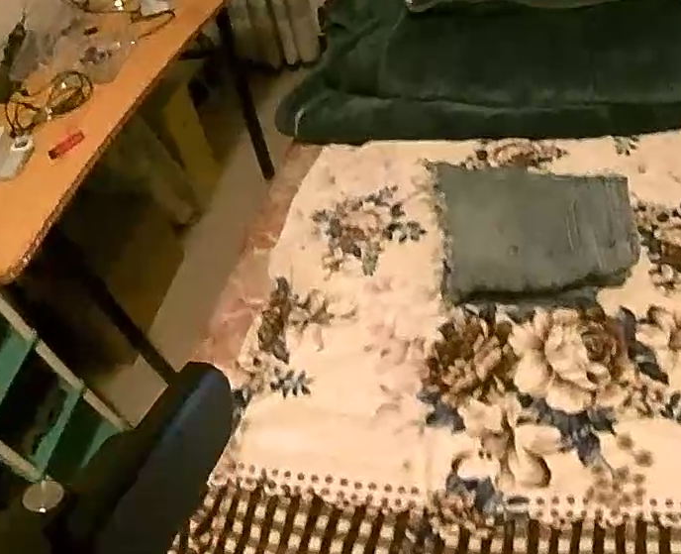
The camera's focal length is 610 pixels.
the pants @ (535,233) depth estimate ... 96.1 centimeters
distance from camera to the dark green folded quilt @ (519,33) ... 120.8 centimeters
range the dark green folded quilt @ (519,33) to the pants @ (535,233) ... 52.2 centimeters
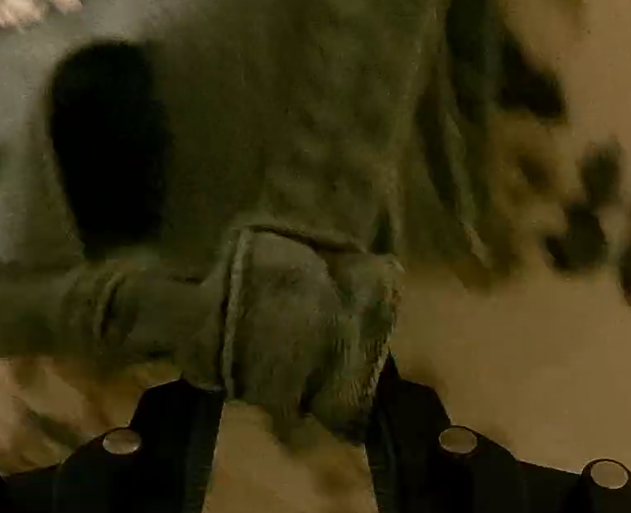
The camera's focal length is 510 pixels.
pixel (578,16) depth estimate ... 15.5 centimeters
distance from camera to pixel (567,421) ... 16.5 centimeters
range pixel (483,201) to pixel (567,421) ... 8.7 centimeters
